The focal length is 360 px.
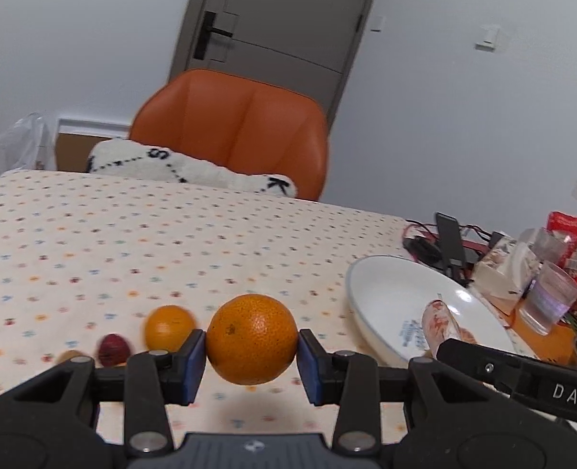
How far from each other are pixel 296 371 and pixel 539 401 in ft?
0.585

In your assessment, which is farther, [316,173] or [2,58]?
[2,58]

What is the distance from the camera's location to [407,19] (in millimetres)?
1351

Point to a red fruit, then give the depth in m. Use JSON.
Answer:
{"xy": [111, 349], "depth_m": 0.191}

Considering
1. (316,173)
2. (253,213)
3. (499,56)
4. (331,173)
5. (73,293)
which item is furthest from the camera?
(331,173)

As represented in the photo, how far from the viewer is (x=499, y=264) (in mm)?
494

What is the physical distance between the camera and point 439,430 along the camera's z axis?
5.9 centimetres

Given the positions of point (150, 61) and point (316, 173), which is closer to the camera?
point (316, 173)

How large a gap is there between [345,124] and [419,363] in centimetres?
179.5

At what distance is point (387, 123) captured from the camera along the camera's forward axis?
1478 mm

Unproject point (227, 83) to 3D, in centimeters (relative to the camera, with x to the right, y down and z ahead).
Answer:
(-14.5, -38.1, 83.0)

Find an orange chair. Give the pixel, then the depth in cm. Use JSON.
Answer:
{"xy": [230, 138], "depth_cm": 84.4}

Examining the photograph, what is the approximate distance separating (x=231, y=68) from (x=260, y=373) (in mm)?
1662

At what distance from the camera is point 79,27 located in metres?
1.175

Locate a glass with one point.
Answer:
(549,296)

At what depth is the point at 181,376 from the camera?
99mm

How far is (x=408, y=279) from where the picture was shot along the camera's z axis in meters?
0.399

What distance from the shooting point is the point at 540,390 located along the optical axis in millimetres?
119

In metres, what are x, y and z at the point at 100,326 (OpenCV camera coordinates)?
(-0.135, 0.066, 0.225)

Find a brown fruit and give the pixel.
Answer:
[69, 356]

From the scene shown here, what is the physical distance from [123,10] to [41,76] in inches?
18.85
